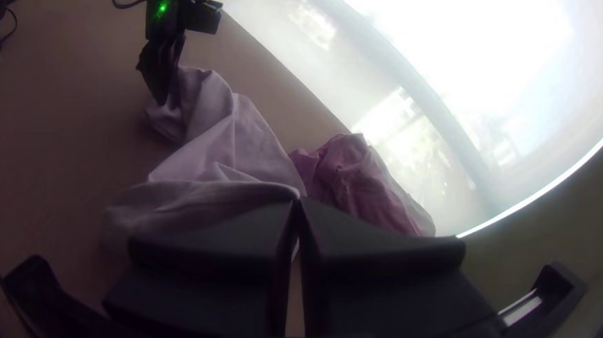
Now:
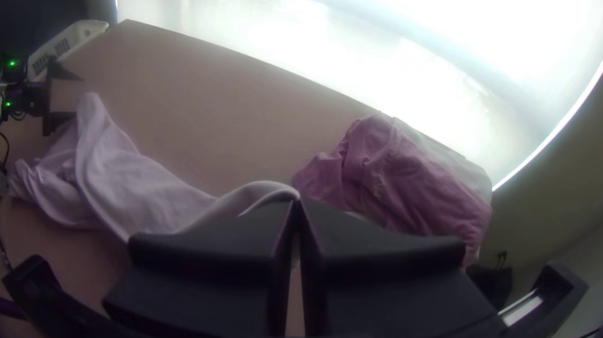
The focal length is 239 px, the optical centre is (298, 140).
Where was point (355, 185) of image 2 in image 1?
[323, 185]
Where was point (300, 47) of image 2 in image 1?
[308, 57]
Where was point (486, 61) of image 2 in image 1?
[465, 131]
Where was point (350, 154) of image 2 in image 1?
[327, 158]
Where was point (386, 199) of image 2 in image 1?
[345, 207]
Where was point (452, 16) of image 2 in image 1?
[451, 83]
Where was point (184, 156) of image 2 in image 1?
hidden
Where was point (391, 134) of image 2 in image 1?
[366, 156]
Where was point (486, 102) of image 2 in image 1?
[451, 166]
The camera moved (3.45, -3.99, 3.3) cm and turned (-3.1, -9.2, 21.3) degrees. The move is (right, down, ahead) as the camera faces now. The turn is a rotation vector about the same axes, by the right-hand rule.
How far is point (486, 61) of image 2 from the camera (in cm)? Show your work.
In image 1: (465, 131)
Lens distortion: too large to triangulate
Depth by eye ≈ 47.1 cm
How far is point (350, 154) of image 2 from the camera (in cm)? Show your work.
In image 1: (327, 158)
Lens distortion: small
With the camera's turn undone = (327, 158) rotated by (3.1, 9.2, -21.3) degrees = (368, 126)
Disparity in y = 126 − 154 = -28 px
Pixels from centre = 126 − 140 = -14 px
Depth = (focal length × move down − pixels from centre × move ahead) ÷ disparity = (239 × (-3.99) − (-14) × 3.3) ÷ (-28) = (-953.61 − (-46.2)) ÷ (-28) = -907.41 ÷ (-28) = 32.4 cm
